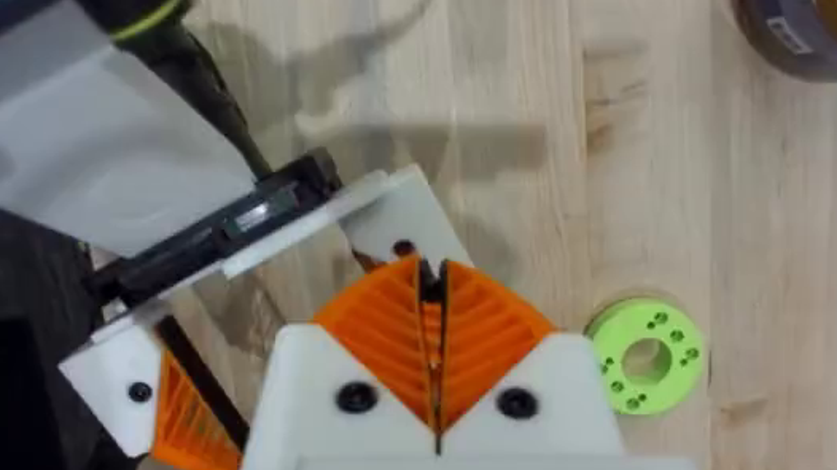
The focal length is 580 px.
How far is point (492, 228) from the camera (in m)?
0.423
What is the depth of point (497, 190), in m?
0.418
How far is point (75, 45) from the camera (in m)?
0.136
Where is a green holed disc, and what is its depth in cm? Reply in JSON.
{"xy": [646, 389], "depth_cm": 43.0}
